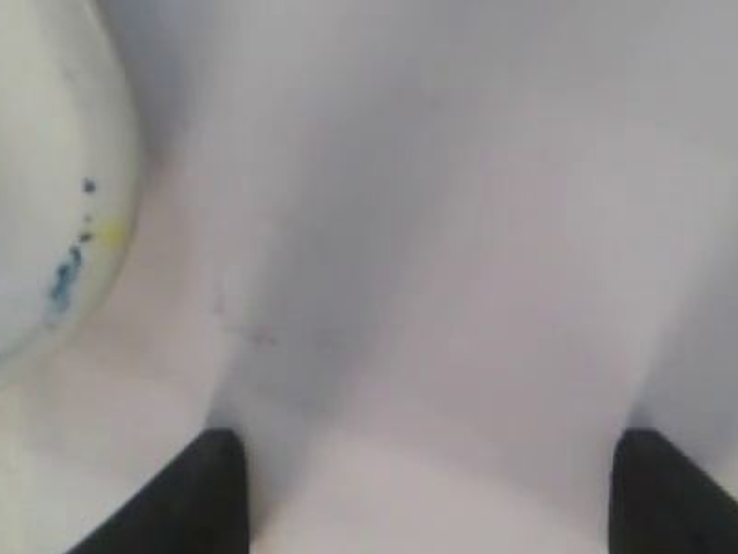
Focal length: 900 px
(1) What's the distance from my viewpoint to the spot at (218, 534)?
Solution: 104 millimeters
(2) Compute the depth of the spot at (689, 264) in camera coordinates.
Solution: 112 millimeters
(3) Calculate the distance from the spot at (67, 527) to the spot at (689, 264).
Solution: 92 millimeters
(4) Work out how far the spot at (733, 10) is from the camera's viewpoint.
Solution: 102 millimeters
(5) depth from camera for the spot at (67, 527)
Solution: 131 millimeters
